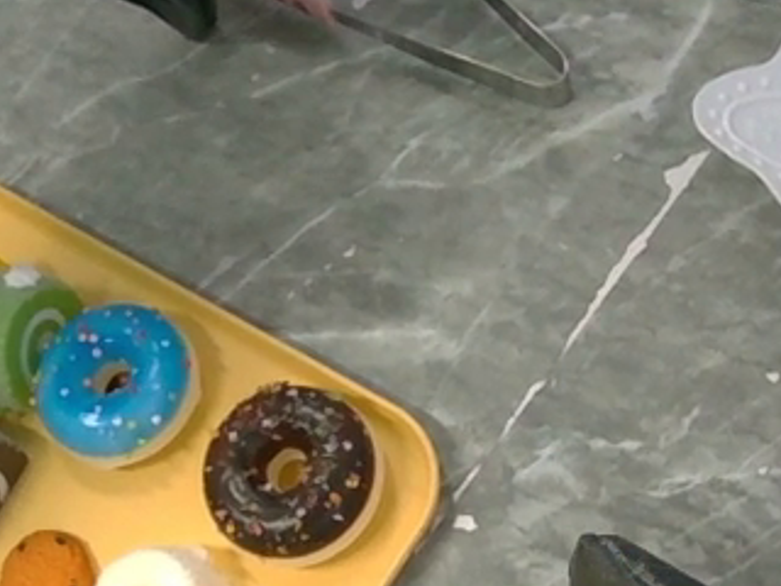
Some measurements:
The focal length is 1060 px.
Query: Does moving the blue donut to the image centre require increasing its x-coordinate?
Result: Yes
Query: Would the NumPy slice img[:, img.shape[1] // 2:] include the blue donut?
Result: No
